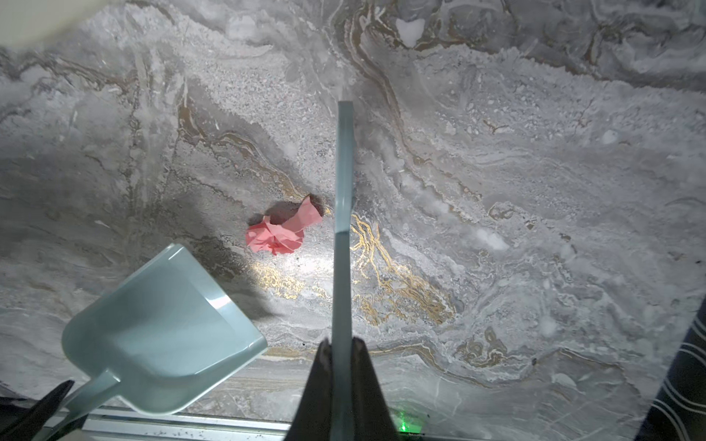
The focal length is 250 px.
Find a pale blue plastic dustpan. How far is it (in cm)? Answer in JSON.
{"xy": [160, 328], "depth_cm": 22.9}
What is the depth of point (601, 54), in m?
0.183
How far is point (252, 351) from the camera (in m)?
0.245
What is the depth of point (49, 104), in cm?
21.9
